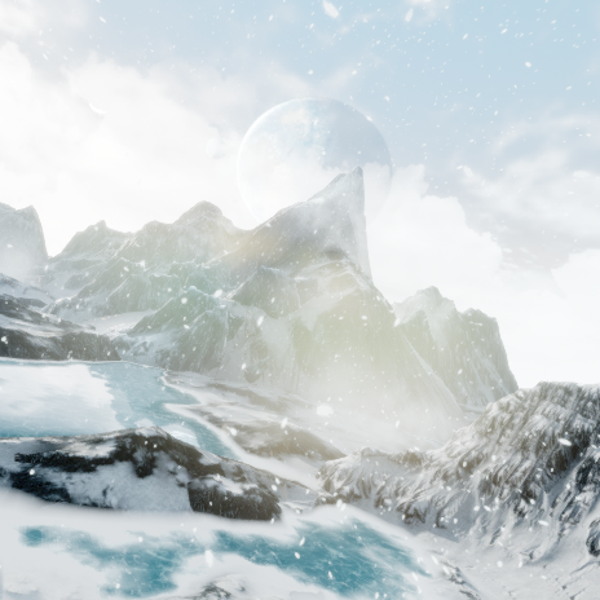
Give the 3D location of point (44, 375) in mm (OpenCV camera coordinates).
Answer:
(-10471, 3062, 16686)

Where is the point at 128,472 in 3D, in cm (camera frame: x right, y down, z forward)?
(-331, 328, 807)

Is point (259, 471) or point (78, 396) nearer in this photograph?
point (259, 471)

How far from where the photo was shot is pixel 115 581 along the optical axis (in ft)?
19.3

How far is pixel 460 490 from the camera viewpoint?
1176 centimetres

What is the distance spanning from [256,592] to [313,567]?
2201 mm

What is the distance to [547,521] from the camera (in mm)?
10429

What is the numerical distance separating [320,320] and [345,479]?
25186 mm

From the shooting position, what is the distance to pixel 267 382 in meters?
29.9

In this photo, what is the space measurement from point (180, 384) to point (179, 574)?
16495 millimetres

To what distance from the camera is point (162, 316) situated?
3109cm

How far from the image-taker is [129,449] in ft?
28.2

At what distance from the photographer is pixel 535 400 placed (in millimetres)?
13190

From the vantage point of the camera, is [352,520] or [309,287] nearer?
[352,520]

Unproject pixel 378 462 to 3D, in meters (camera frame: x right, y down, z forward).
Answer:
(2.30, 4.83, 13.06)

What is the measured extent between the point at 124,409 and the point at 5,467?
26.4ft

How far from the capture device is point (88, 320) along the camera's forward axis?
36270 millimetres

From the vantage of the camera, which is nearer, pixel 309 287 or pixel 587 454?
pixel 587 454

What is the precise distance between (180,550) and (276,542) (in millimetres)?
2048

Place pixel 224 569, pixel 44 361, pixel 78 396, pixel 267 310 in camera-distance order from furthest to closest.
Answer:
pixel 267 310, pixel 44 361, pixel 78 396, pixel 224 569

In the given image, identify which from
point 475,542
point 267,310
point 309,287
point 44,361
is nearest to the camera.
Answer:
point 475,542

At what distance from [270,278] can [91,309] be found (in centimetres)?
1699

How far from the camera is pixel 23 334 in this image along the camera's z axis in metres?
19.0
